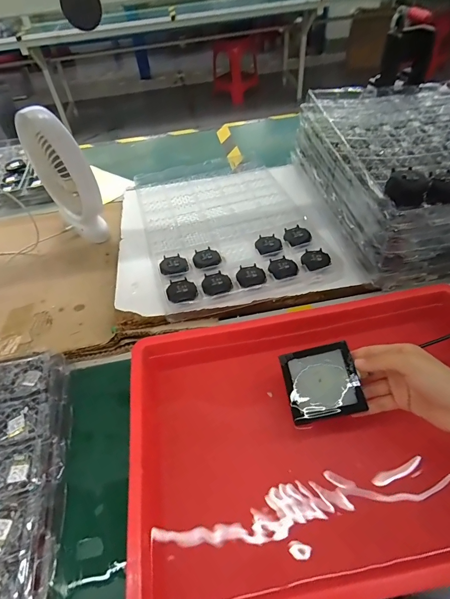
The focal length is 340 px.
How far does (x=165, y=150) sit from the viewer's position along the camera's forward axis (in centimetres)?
102.9

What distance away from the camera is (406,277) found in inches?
20.17

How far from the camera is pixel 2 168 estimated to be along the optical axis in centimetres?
88.7

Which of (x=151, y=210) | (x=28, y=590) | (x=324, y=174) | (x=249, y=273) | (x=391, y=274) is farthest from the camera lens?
(x=151, y=210)

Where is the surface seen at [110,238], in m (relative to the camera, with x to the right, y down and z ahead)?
(-0.238, -0.126, 0.702)

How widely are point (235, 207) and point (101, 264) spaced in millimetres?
295

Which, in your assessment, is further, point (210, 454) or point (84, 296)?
point (84, 296)

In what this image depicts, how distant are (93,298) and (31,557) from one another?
36.9 cm

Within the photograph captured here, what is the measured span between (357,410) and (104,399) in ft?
1.139

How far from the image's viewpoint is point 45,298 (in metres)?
0.603

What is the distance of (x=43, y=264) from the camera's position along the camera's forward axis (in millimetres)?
670

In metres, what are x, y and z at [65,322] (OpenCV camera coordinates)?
(-0.261, 0.038, 0.554)

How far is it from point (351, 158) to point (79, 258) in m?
0.533

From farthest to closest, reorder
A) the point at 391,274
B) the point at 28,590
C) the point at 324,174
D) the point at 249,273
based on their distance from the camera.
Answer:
the point at 324,174
the point at 249,273
the point at 391,274
the point at 28,590

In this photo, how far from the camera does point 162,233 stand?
26.31 inches

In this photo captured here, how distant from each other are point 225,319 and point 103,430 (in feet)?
0.784

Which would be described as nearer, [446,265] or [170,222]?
[446,265]

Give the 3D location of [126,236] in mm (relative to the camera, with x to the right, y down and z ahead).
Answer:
(-191, -122, 663)

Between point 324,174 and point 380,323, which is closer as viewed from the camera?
point 380,323

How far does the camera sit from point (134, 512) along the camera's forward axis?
1.030 ft

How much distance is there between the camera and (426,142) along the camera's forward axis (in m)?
0.619

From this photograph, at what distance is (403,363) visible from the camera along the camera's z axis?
12.83 inches

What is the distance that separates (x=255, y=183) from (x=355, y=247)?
11.84 inches
